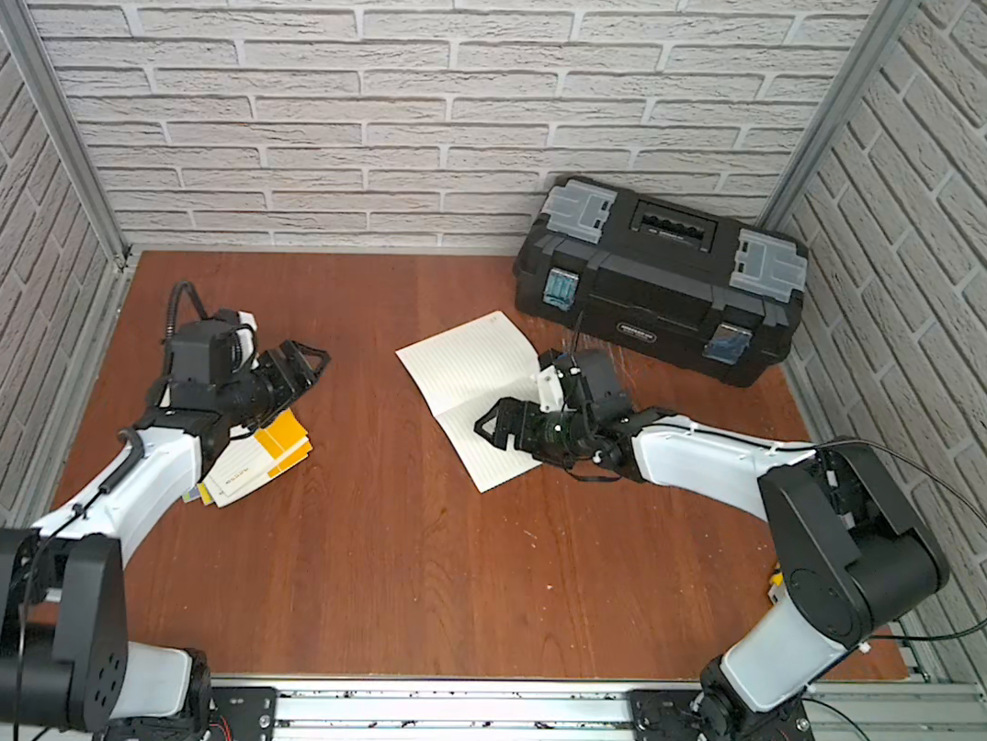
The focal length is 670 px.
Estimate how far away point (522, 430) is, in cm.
83.5
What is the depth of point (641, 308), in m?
1.006
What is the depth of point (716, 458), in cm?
58.0
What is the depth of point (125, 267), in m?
1.234
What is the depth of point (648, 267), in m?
0.976
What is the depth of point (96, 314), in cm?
119.1
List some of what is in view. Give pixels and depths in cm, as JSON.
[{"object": "black grey toolbox", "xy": [722, 296], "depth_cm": 94.4}]
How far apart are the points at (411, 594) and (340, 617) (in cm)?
9.3
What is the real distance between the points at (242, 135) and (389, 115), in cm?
24.4
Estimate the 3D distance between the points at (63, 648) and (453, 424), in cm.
64.4
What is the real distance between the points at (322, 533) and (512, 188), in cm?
66.0
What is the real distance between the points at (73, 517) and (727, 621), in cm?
77.2
